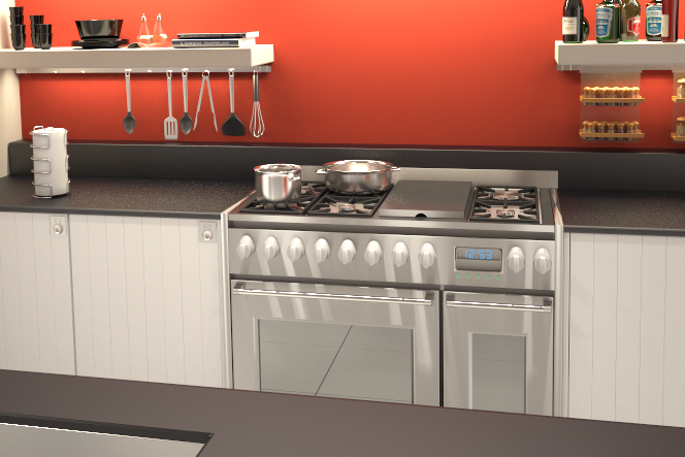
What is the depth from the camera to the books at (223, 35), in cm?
423.7
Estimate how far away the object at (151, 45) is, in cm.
433.4
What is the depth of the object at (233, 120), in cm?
443.1
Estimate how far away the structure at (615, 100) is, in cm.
393.6
